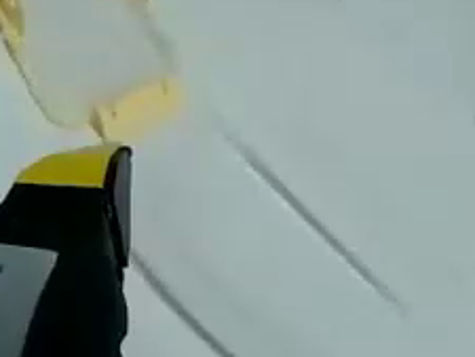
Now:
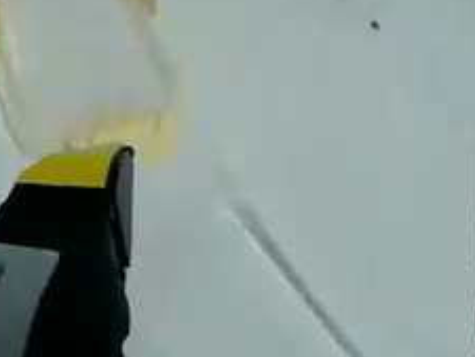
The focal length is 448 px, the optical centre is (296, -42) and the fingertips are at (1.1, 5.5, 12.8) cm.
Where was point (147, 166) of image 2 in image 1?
[157, 128]
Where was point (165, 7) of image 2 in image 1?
out of view
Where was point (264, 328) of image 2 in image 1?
[283, 255]
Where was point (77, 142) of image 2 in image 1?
[102, 110]
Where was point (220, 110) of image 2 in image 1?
[216, 73]
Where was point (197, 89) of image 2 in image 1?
[194, 58]
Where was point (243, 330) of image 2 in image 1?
[265, 258]
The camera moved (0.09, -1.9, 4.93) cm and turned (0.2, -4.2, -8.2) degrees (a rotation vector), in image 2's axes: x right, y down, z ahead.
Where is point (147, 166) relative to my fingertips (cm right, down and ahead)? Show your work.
Same point in image 1: (157, 128)
Lens distortion: too large to triangulate
Depth by eye ≈ 21.2 cm
Right of the camera ≈ -8.0 cm
Down from the camera ≈ 11.1 cm
Offset = (right, down, depth) - fingertips = (-8.0, 11.1, 21.2) - (1.1, 5.5, 12.8) = (-9.1, 5.6, 8.4) cm
Between the fingers? no
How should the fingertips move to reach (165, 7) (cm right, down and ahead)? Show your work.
Same point in image 1: out of view, so can't triangulate
Depth by eye ≈ 29.9 cm
Right of the camera ≈ -9.0 cm
Down from the camera ≈ 3.4 cm
Offset = (right, down, depth) - fingertips = (-9.0, 3.4, 29.9) - (1.1, 5.5, 12.8) = (-10.1, -2.1, 17.1) cm
Between the fingers? no
